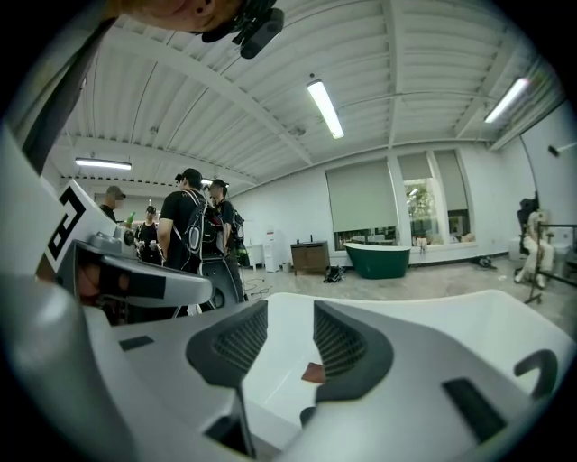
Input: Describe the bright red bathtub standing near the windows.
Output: The bathtub near the windows is dark green, not bright red.
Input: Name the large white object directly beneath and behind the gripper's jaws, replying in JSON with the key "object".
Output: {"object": "bathtub"}
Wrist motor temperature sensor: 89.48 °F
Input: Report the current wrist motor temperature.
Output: 89.48 °F
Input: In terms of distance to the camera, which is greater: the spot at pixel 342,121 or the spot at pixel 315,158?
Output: The spot at pixel 315,158.
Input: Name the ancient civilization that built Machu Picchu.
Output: The Inca
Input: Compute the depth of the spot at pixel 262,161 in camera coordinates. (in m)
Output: 3.10 m.
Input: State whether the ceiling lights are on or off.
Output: They are on.
